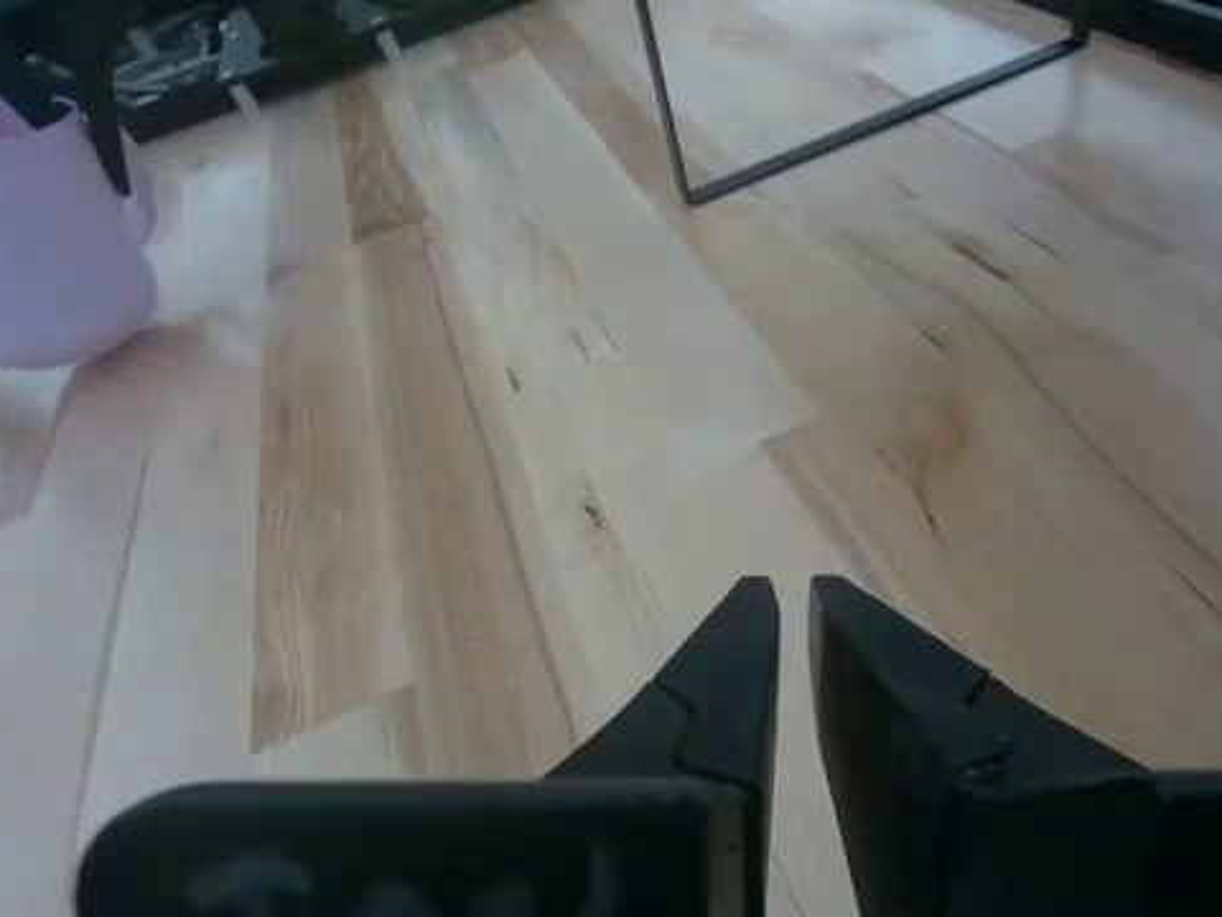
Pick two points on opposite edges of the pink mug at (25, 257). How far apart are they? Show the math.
True size ≈ 9.8 cm
Edge pixels: (25, 126), (25, 365)
Size in pixels = 365 - 126 = 239 px
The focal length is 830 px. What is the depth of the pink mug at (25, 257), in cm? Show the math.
Distance from the camera = focal length × true size / size in pixels = 830 × 9.8 / 239 = 34.0 cm
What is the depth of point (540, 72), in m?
0.506
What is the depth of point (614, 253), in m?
0.338
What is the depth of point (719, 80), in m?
0.437
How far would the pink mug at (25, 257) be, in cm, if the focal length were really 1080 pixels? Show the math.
Distance from the camera = focal length × true size / size in pixels = 1080 × 9.8 / 239 = 44.3 cm
